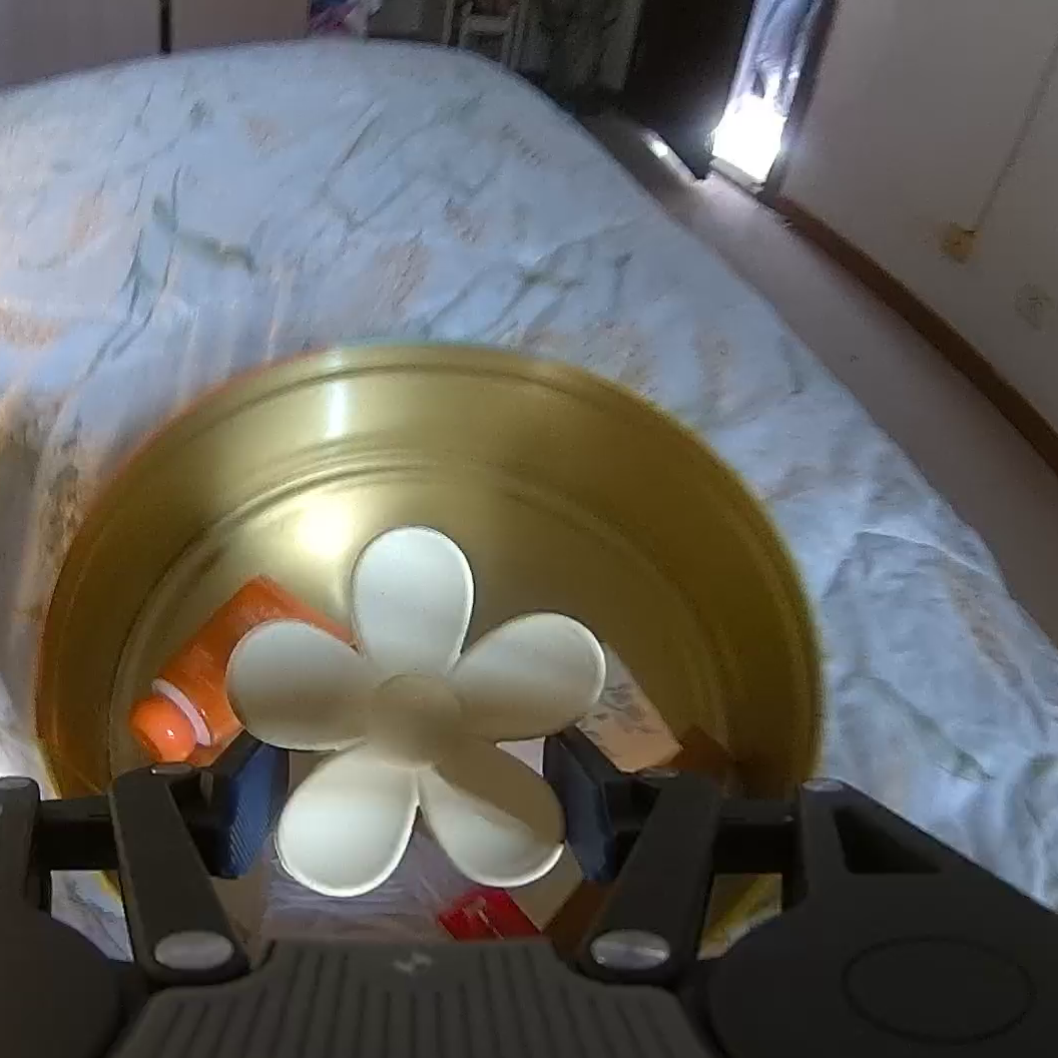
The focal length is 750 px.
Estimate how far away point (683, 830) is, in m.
0.083
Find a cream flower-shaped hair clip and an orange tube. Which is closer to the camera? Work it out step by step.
Cream flower-shaped hair clip: at (413, 715), depth ≈ 13.7 cm
Orange tube: at (184, 724), depth ≈ 26.1 cm
Comparison: 13.7 < 26.1
Closer to the camera: cream flower-shaped hair clip
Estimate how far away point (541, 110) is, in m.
0.711
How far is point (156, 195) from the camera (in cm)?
50.5
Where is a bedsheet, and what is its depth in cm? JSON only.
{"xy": [18, 277], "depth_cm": 43.7}
